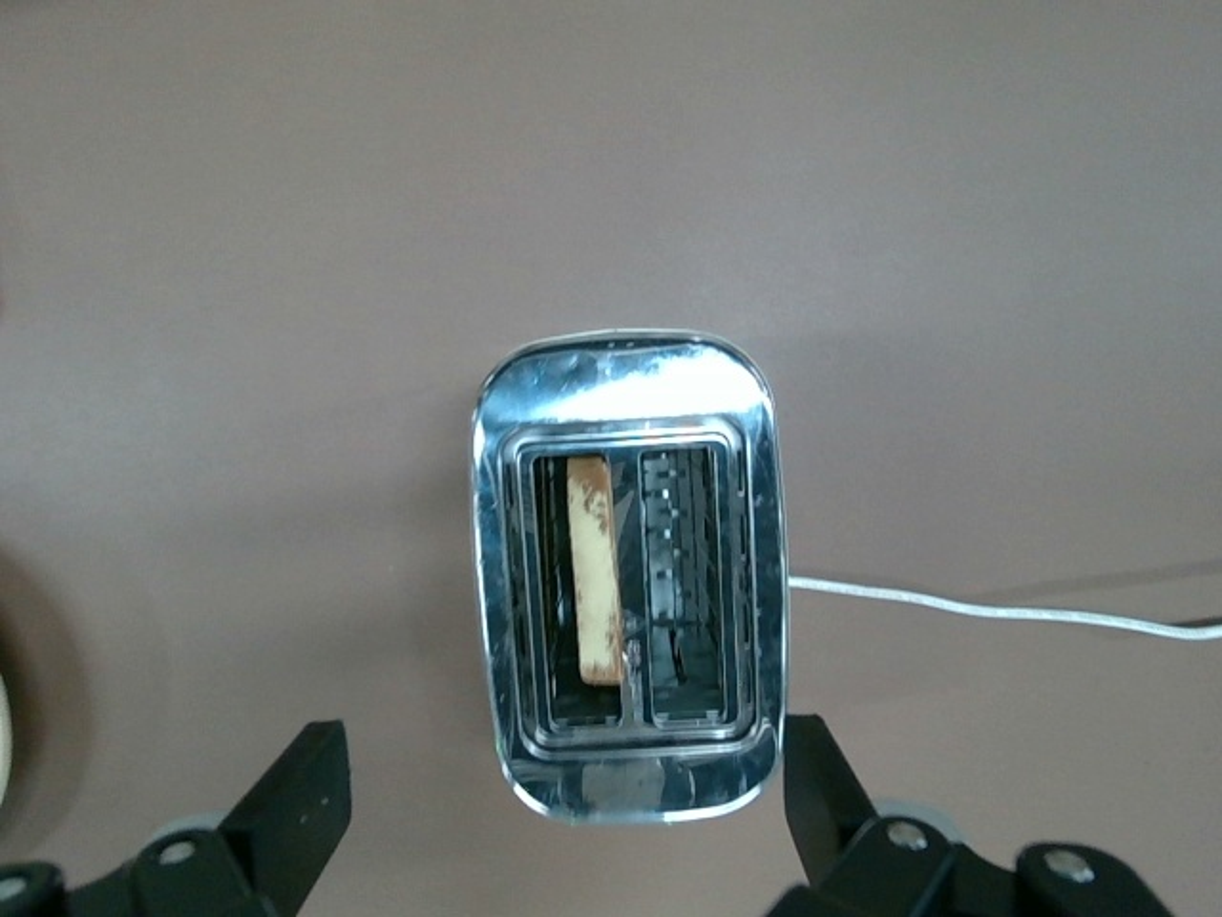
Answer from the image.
Does the toaster at (757,478) fit in 10 centimetres of space side to side? Nope
